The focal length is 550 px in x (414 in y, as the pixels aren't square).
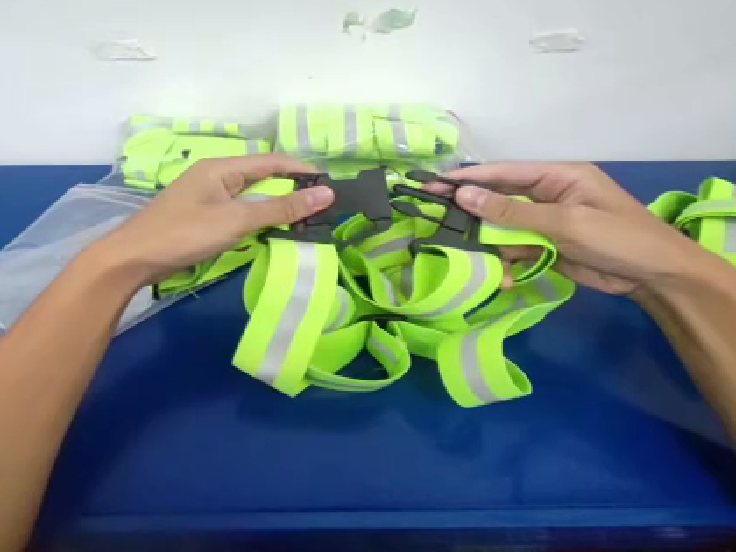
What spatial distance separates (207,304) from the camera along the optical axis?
1.244ft

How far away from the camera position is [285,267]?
277mm

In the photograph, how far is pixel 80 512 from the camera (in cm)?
29.3

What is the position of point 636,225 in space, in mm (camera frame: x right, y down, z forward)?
(122, -34, 292)

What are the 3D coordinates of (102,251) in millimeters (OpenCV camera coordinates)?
(-129, -14, 247)

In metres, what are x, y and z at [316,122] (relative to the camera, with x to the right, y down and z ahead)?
(-0.043, -0.167, 0.437)

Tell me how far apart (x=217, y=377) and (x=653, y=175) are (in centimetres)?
55.7

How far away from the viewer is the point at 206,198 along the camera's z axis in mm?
272

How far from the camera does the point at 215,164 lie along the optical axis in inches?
11.08

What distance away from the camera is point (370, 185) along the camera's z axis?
0.306 metres

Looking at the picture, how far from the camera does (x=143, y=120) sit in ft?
1.440

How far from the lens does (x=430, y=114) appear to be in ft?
1.492

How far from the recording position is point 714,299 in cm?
30.1
